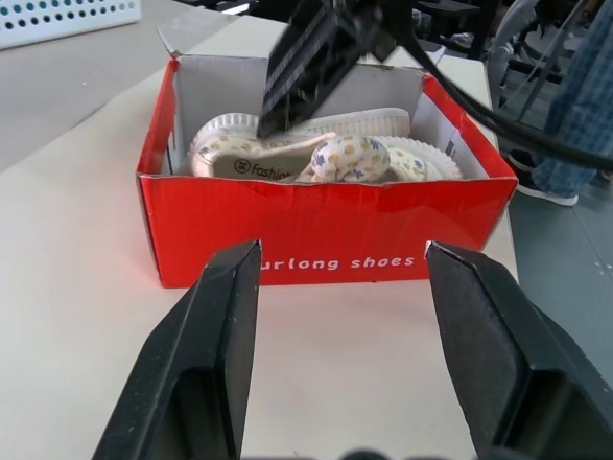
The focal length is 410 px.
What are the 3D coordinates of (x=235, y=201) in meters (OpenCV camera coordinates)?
(-0.034, -0.014, 0.198)

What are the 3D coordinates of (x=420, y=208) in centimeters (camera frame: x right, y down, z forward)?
(6.0, -1.1, 21.7)

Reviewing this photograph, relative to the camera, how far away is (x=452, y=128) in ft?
0.968

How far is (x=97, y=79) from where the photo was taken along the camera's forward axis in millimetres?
450

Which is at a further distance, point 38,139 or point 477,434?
point 38,139

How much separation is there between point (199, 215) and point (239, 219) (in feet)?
0.063

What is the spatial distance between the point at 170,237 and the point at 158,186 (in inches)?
1.27

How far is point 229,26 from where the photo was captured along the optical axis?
65.7 centimetres

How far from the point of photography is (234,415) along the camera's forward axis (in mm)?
68

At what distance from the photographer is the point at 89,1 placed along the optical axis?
20.62 inches

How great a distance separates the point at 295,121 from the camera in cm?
21.6

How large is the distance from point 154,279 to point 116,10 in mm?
485

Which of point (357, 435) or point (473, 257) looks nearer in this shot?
point (473, 257)

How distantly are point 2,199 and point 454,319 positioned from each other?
0.320 meters

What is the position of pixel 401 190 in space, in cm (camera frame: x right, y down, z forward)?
(4.8, -2.0, 20.7)

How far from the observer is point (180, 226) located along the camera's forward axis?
0.206 m

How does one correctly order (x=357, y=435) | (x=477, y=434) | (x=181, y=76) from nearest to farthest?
1. (x=477, y=434)
2. (x=357, y=435)
3. (x=181, y=76)

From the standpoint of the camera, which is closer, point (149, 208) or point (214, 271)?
point (214, 271)

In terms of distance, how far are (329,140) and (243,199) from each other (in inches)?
2.37

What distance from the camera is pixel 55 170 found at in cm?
31.9

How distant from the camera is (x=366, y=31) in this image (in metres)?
0.171

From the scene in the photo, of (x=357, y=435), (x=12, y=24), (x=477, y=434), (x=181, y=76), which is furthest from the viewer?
(x=12, y=24)

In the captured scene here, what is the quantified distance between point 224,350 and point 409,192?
16.4cm
